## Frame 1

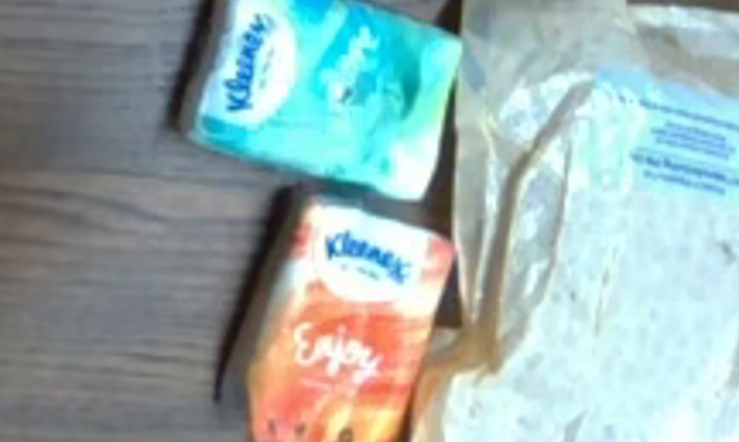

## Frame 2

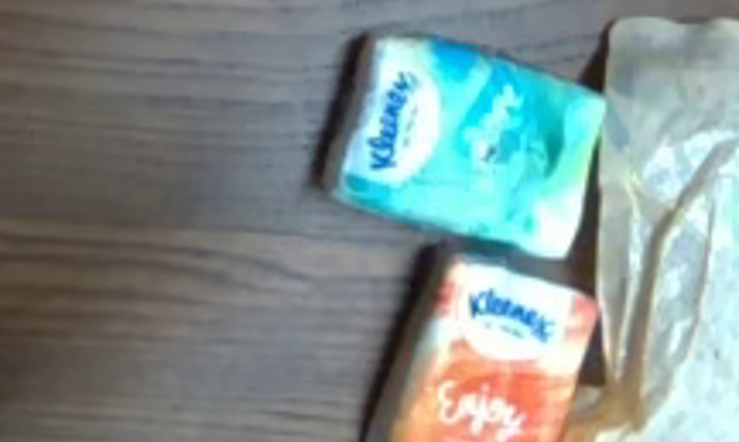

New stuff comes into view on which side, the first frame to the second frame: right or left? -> left
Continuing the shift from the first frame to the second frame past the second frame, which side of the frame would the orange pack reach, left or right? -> right
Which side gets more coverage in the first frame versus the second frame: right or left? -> right
